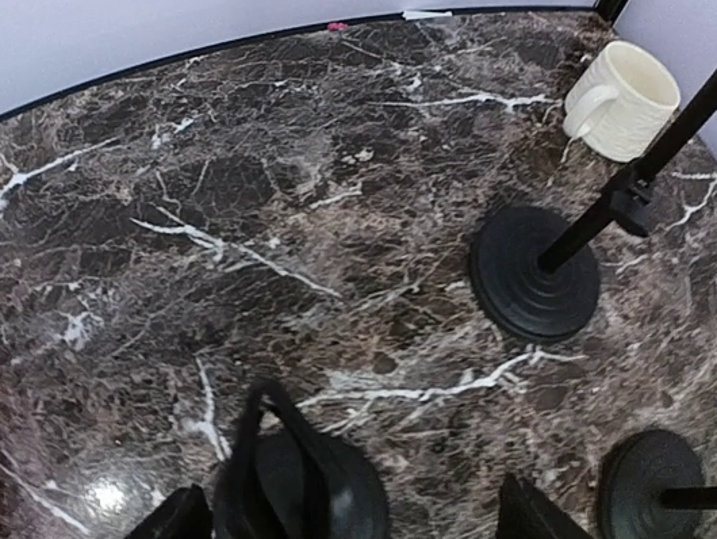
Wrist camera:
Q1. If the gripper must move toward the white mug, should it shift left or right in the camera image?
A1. right

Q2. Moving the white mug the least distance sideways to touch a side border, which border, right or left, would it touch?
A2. right

